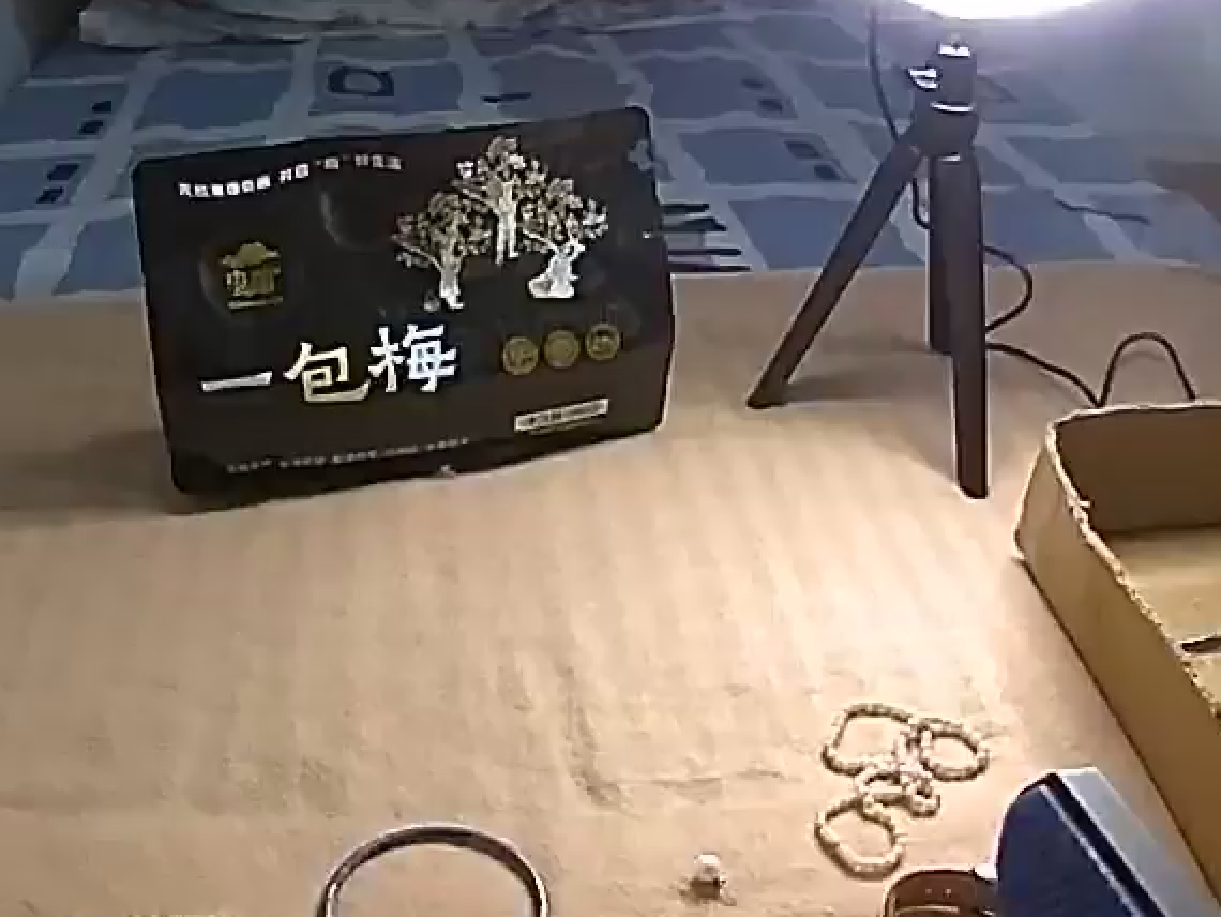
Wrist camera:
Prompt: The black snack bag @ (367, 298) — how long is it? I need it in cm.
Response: ~23.6 centimetres

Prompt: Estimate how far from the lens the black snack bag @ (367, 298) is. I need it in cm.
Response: ~57.3 centimetres

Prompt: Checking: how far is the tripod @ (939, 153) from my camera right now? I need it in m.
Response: ~0.574 metres

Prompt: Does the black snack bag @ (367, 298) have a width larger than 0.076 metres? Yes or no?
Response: yes

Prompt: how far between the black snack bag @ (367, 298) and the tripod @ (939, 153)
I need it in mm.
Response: ~271 millimetres

